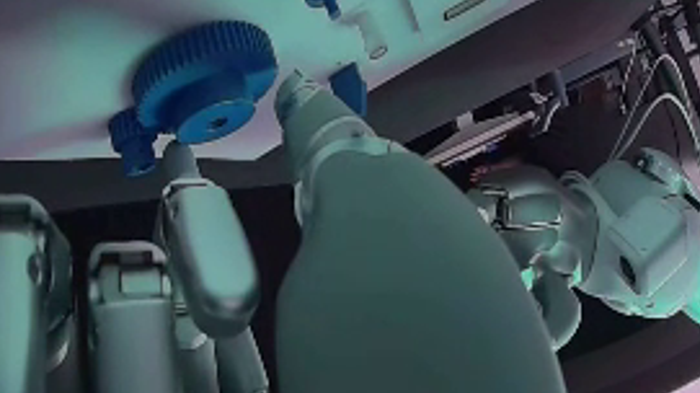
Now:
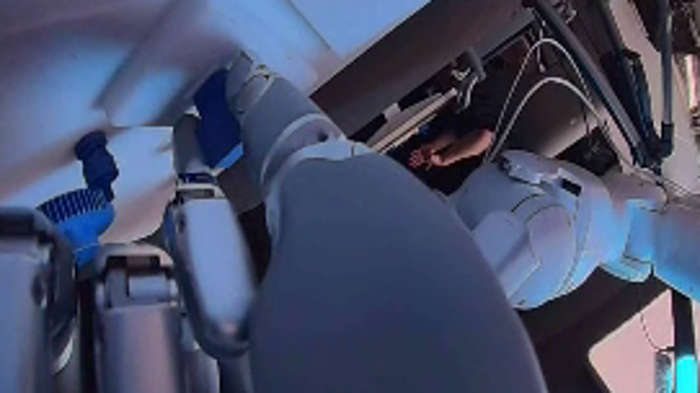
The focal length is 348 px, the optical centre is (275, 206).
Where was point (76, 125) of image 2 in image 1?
out of view
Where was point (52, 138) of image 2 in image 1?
out of view
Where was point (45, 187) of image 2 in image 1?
out of view
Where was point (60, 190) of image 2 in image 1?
[237, 11]
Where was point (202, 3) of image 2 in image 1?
out of view
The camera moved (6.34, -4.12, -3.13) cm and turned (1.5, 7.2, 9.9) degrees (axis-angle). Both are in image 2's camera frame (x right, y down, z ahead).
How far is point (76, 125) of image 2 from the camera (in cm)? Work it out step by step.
In image 1: out of view, so can't triangulate
Depth by eye ≈ 11.3 cm
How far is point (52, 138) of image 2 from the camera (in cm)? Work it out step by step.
In image 1: out of view, so can't triangulate
Depth by eye ≈ 10.9 cm
